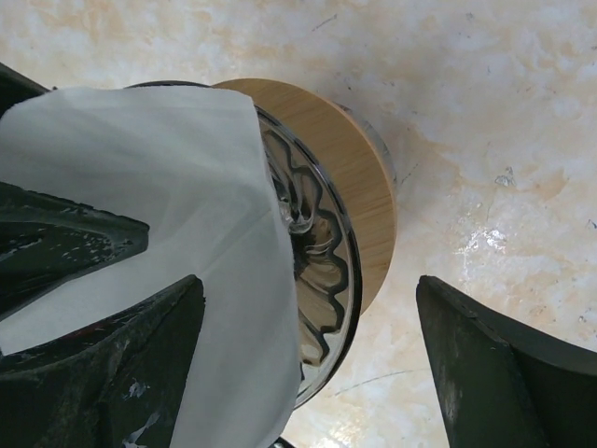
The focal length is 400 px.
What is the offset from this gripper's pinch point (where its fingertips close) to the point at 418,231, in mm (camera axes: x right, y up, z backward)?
(73, 17, -112)

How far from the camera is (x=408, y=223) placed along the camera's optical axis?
261mm

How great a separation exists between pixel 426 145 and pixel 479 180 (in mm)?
39

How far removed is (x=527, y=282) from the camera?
24.7 centimetres

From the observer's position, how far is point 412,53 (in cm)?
23.7

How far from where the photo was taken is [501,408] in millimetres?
81

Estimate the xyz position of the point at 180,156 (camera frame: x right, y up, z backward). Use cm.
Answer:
(-3.6, 2.0, -12.4)

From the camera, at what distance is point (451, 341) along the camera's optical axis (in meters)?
0.11

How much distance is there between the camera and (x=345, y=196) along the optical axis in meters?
0.16

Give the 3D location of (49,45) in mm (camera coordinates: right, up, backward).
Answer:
(-185, 133, -311)

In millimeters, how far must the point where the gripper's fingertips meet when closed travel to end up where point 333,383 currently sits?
188

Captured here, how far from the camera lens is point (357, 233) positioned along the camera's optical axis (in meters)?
0.16

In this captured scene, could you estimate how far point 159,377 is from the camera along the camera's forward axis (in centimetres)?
10.8

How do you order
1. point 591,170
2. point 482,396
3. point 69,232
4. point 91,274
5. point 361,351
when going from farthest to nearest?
1. point 361,351
2. point 591,170
3. point 91,274
4. point 69,232
5. point 482,396

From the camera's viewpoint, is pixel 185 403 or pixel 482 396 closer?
pixel 482 396

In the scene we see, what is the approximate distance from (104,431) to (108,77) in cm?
28.5

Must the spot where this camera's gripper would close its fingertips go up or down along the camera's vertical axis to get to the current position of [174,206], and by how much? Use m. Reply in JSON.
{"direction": "up", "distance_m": 0.027}

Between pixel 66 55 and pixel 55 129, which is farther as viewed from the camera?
pixel 66 55

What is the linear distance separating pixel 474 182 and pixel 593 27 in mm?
102

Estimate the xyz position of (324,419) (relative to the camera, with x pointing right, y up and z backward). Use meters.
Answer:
(0.021, -0.155, -0.318)

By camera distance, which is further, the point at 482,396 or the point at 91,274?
the point at 91,274

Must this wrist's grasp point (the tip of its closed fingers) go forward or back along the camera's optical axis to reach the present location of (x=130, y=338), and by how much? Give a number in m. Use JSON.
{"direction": "back", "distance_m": 0.056}

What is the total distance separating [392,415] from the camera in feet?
0.98

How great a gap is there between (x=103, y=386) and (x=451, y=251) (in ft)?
0.73

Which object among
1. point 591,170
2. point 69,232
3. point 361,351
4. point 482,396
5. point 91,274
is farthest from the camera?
point 361,351

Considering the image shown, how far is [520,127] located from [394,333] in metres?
0.16

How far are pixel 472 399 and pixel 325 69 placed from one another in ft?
0.70
